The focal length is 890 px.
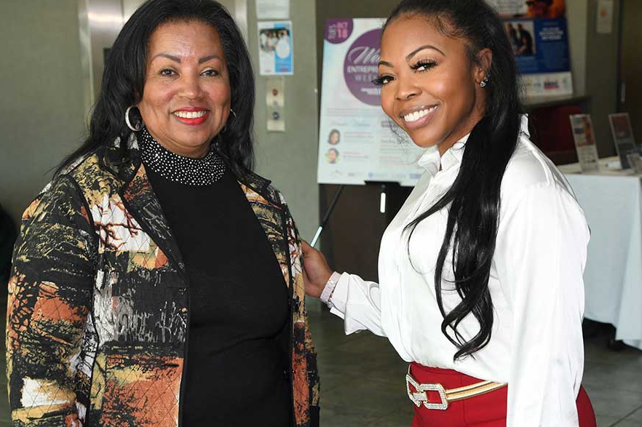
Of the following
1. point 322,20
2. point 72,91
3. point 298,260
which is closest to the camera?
point 298,260

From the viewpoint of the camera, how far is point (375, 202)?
6285 millimetres

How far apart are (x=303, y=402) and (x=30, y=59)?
6.26 m

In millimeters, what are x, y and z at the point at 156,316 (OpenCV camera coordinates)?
(-324, 202, 1744)

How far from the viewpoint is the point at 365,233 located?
6.32m

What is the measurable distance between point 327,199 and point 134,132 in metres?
4.32

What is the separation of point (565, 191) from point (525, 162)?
0.32ft

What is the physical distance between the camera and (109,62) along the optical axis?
6.27ft

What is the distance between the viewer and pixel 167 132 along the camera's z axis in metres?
1.93

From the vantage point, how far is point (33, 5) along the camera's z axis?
7453mm

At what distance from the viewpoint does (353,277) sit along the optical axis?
2307 millimetres

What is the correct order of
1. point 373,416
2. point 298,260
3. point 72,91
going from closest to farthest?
point 298,260 < point 373,416 < point 72,91

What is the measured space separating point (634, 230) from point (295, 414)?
3540 mm

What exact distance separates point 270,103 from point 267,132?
0.21 meters

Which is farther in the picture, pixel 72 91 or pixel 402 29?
pixel 72 91

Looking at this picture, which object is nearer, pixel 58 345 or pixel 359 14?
pixel 58 345

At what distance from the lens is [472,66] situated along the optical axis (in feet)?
5.87

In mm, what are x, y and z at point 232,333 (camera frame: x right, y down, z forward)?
(-187, 253, 1872)

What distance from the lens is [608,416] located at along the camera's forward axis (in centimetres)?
416

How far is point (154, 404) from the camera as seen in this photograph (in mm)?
1737

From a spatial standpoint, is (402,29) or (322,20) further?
(322,20)

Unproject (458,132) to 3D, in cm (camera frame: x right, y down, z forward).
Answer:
(29, -17, 184)

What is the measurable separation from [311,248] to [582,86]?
7.37 m
